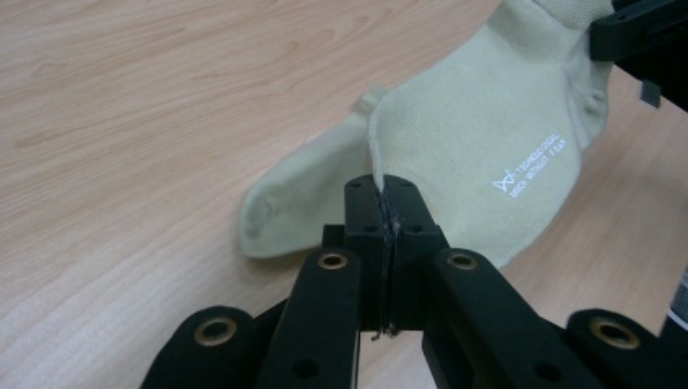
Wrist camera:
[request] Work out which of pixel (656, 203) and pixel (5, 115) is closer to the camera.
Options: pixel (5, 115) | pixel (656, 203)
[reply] pixel (5, 115)
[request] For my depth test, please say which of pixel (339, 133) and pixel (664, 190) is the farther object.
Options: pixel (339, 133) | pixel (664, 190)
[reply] pixel (664, 190)
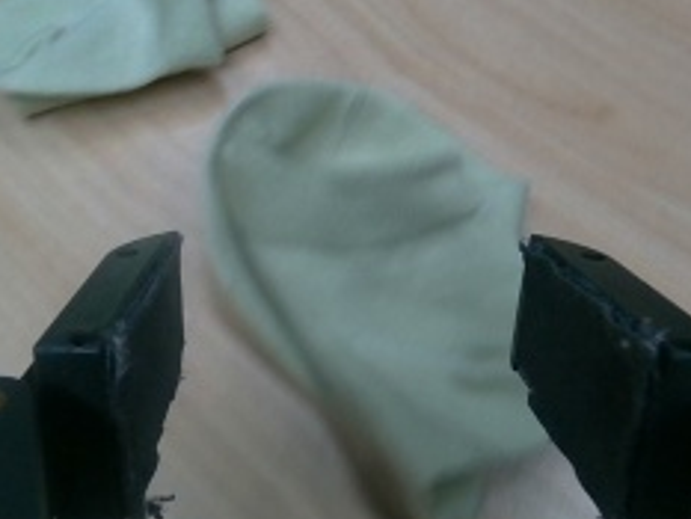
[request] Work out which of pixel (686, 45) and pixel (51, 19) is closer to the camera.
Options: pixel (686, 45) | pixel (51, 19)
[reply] pixel (51, 19)
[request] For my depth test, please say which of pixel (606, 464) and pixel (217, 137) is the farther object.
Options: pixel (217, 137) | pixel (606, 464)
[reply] pixel (217, 137)
